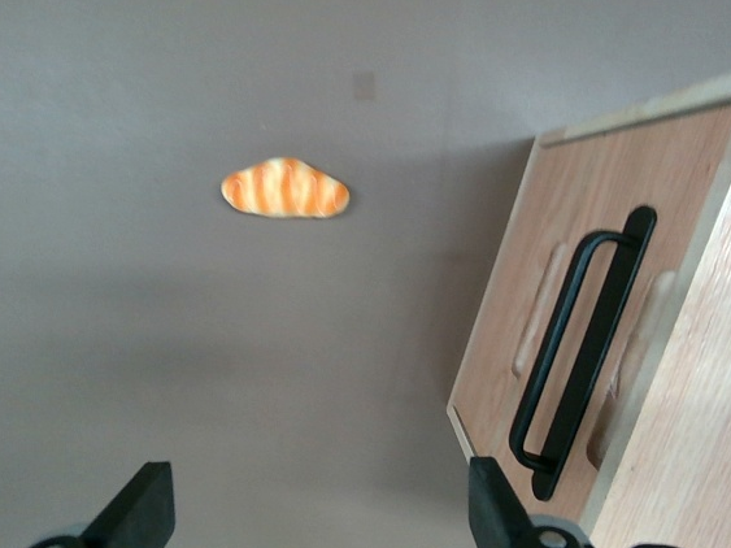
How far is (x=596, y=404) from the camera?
0.32 metres

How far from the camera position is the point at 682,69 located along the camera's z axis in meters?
0.55

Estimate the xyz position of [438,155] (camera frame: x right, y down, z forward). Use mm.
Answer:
(80, -132, 563)

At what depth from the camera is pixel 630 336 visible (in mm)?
300

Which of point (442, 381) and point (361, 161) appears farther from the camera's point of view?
point (442, 381)

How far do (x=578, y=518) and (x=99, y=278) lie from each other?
53.6 centimetres

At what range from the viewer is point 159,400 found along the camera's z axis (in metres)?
0.60

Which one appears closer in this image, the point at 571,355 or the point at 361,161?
the point at 571,355

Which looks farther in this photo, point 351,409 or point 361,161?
point 351,409

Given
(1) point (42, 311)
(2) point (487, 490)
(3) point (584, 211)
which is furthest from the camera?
(1) point (42, 311)

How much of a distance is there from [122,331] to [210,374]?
0.377 ft

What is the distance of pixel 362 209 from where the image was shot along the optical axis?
57.0cm

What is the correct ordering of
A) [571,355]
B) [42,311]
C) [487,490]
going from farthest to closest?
[42,311]
[571,355]
[487,490]

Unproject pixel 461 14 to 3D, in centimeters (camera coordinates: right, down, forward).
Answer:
(10.2, -27.6, 54.1)

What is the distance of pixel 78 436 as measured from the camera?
1.986 ft

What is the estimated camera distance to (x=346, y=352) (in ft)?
1.96

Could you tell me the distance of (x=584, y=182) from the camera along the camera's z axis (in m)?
0.42

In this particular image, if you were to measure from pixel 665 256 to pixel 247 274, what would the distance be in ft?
1.39

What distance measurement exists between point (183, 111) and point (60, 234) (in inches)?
7.93

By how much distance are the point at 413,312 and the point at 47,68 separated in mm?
485

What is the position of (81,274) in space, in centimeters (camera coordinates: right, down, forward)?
(-33.0, 0.1, 57.5)

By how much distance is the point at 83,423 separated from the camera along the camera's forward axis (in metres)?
0.60

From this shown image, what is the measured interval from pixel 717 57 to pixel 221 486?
0.75 meters
